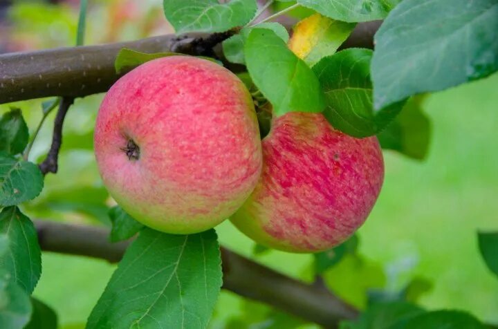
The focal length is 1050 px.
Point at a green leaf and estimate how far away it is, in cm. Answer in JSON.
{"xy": [351, 93], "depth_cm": 41.9}
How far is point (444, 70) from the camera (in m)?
0.360
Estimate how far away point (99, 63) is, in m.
0.482
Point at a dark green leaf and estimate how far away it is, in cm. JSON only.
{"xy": [281, 74], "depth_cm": 39.8}
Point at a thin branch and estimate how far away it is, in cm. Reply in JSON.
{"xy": [56, 138], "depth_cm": 49.5}
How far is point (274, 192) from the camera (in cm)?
45.1
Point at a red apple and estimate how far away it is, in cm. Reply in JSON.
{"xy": [179, 144], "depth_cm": 41.5}
